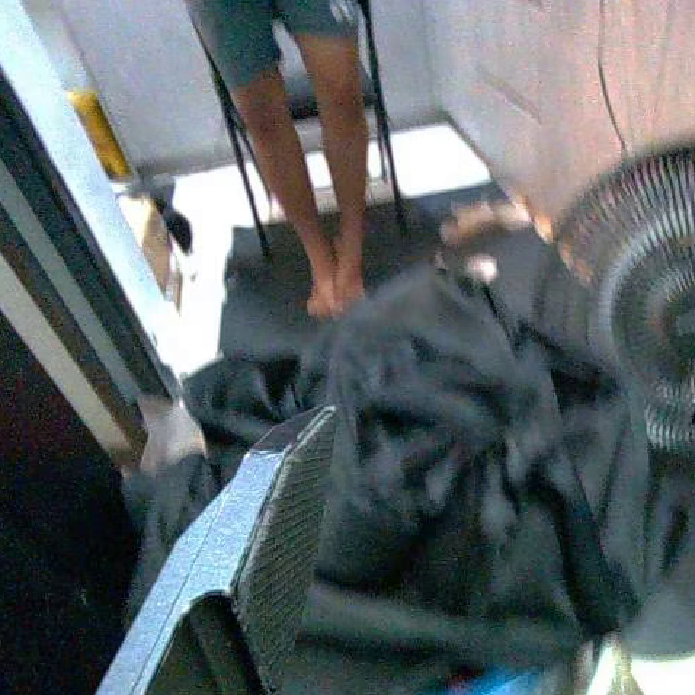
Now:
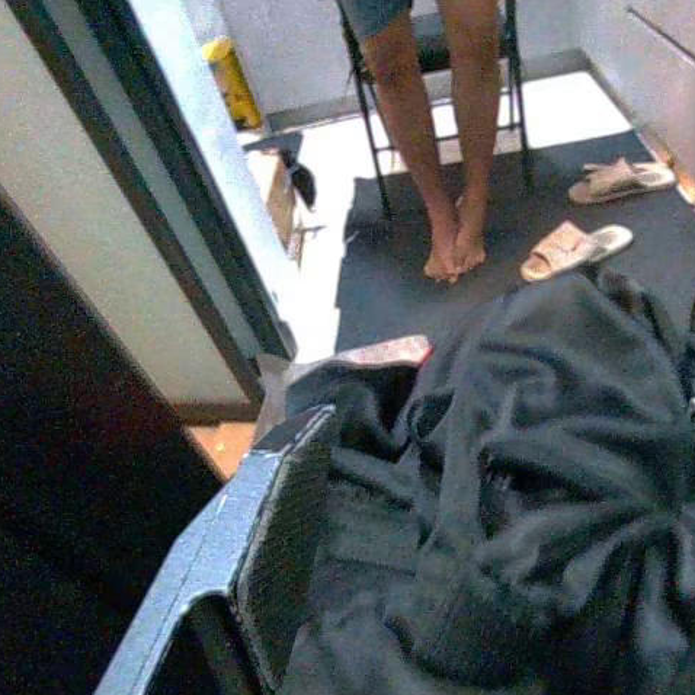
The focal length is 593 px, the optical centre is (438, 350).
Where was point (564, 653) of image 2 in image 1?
[429, 542]
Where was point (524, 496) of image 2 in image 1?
[392, 433]
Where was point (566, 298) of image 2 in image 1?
[421, 289]
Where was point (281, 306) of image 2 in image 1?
[161, 349]
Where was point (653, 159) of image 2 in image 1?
[511, 202]
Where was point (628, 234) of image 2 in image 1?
[492, 265]
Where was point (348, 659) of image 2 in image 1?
hidden
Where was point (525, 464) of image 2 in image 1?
[390, 410]
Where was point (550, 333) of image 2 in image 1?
[409, 315]
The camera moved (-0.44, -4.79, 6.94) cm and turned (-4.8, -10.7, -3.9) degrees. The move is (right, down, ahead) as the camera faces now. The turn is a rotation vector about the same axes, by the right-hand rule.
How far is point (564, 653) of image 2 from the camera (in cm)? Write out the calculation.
In image 1: (429, 542)
Lens distortion: small
Without the rotation = (429, 542) rotated by (4.8, 10.7, 3.9) degrees = (528, 493)
Parallax in y = 493 - 653 = -160 px
Pixels from centre = 493 - 350 = 143 px
Depth = (focal length · move down - pixels from centre · move ahead) / parallax = (593 · (-4.79) - 143 · 6.94) / (-160) = (-2840.47 - 992.42) / (-160) = -3832.89 / (-160) = 24.0 cm
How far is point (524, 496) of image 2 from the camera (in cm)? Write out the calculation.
In image 1: (392, 433)
Lens distortion: small
Without the rotation = (392, 433) rotated by (4.8, 10.7, 3.9) degrees = (499, 383)
Parallax in y = 383 - 496 = -113 px
Pixels from centre = 383 - 350 = 33 px
Depth = (focal length · move down - pixels from centre · move ahead) / parallax = (593 · (-4.79) - 33 · 6.94) / (-113) = (-2840.47 - 229.02) / (-113) = -3069.49 / (-113) = 27.2 cm
